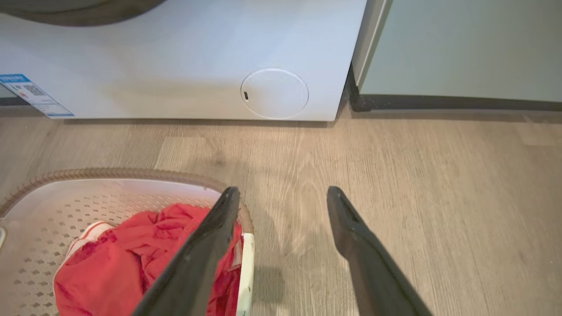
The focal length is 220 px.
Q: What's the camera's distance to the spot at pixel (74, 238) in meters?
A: 0.286 meters
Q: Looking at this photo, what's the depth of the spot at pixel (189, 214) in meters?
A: 0.271 meters
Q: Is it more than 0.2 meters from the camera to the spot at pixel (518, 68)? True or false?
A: true
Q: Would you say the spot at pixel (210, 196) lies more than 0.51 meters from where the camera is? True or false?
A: false
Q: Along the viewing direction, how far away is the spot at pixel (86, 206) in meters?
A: 0.282 meters
